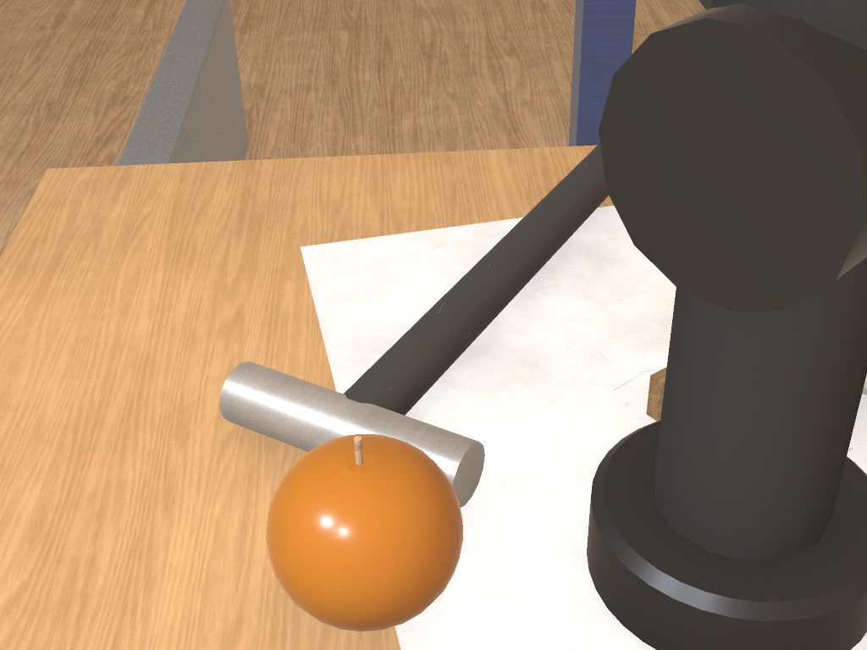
Query: Quick one: the spot at x=803, y=310 nearer the lens than the spot at x=9, y=553? Reply YES or NO.
Result: YES.
Query: what depth is the hammer at x=420, y=349 at
Use centimetres.
Result: 47.6 cm or so.
Query: Depth estimate for the spot at x=308, y=529, please. Use centimetres.
Result: Estimated at 35.1 cm.
Query: Compute the norm of the vector from the spot at x=9, y=553 to the hammer at x=420, y=349. Use centimetres.
Result: Around 18.0 cm.
Query: Is the camera more than 20 cm away from the spot at x=820, y=360? Reply YES or NO.
Result: YES.
Query: Distance of the spot at x=582, y=603 from the lens? Use centimetres.
Result: The camera is 38.9 cm from the spot at x=582, y=603.
Query: How far are the spot at x=582, y=603 and the spot at x=96, y=162 from each other? Use centimetres.
Result: approx 195.7 cm
Query: Where along the depth axis is the spot at x=113, y=279, counting from the camera? Use centimetres.
Result: Its depth is about 57.5 cm.
